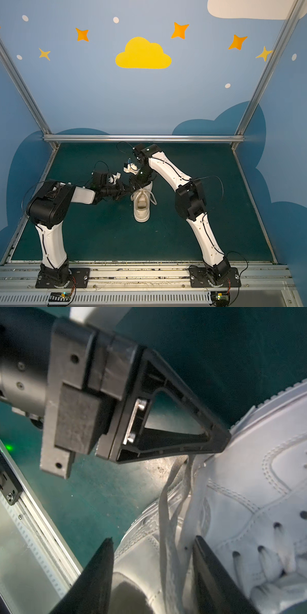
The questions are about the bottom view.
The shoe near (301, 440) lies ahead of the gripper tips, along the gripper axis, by 27 millimetres.
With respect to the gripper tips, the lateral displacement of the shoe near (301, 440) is 88 millimetres to the right.
